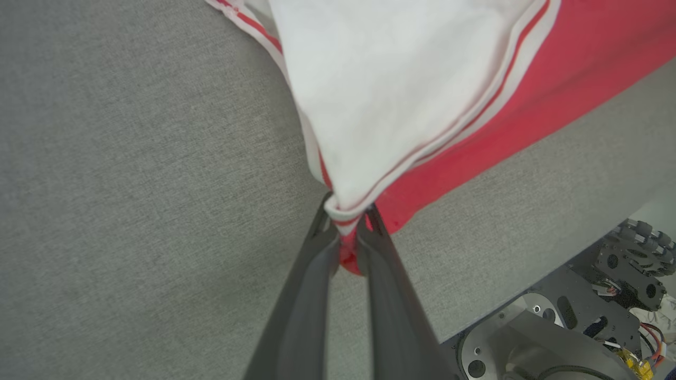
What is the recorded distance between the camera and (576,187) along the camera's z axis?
18.5 centimetres

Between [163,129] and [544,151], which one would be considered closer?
[163,129]

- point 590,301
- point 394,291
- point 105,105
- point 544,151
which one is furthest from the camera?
point 590,301

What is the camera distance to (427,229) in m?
0.17

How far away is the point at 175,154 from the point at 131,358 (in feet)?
0.40

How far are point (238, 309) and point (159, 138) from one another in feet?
0.35

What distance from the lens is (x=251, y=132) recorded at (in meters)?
0.15

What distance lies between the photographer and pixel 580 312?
40.7 cm

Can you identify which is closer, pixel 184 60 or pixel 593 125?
pixel 184 60

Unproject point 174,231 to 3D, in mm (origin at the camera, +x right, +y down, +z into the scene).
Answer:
(-91, 28, 142)

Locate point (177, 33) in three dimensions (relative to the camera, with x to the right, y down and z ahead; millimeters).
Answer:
(-91, -84, 143)

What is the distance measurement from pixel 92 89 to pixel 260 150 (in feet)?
0.32

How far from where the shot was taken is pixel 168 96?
141mm

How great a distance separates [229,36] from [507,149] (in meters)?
0.19

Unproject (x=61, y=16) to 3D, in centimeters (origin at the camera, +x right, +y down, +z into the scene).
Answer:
(-15.9, -9.5, 13.7)

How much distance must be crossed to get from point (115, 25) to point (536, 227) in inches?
11.74

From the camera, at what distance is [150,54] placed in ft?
0.46

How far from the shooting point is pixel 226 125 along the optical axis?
0.476 ft

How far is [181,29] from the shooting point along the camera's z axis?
14.3 cm

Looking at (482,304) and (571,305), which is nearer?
(482,304)

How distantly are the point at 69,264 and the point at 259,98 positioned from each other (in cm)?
14.0

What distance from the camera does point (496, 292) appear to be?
0.18m

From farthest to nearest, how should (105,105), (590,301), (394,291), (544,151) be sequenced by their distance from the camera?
(590,301) > (544,151) > (105,105) > (394,291)
